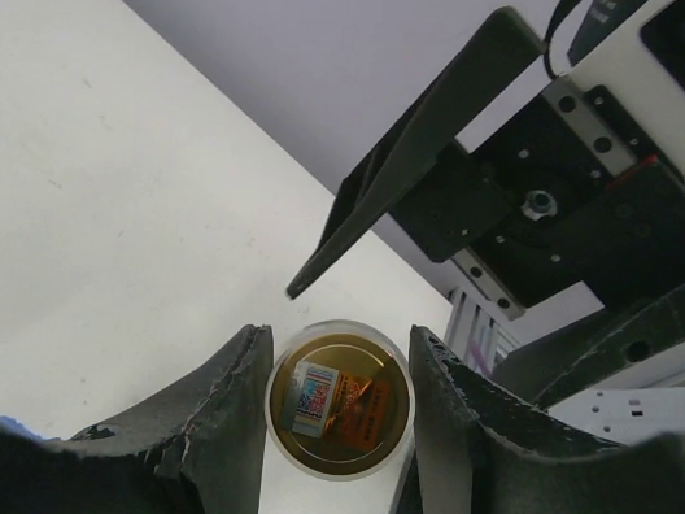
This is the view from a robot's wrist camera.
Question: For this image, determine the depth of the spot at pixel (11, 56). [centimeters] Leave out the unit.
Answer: 49.4

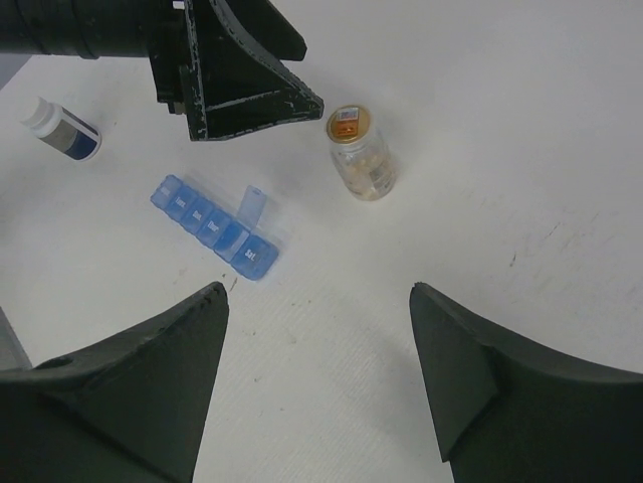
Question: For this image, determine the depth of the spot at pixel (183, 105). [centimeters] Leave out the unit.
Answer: 23.2

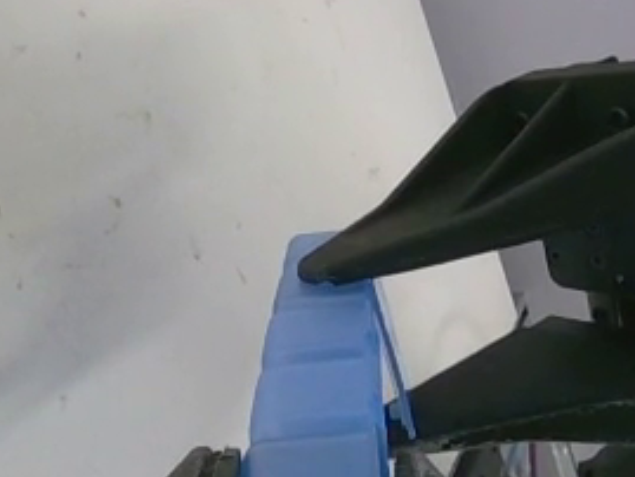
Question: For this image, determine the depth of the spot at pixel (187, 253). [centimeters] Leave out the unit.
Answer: 32.8

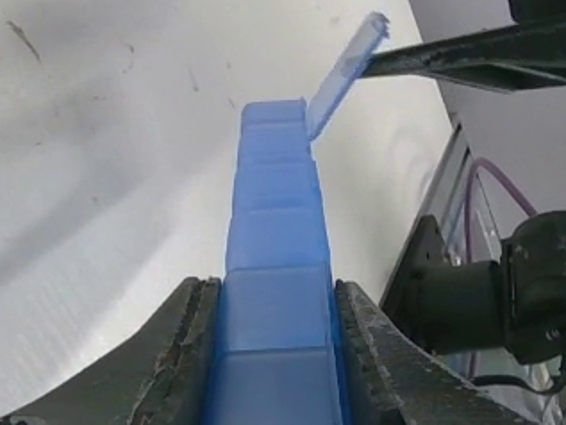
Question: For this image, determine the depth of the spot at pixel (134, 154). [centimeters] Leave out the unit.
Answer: 27.8

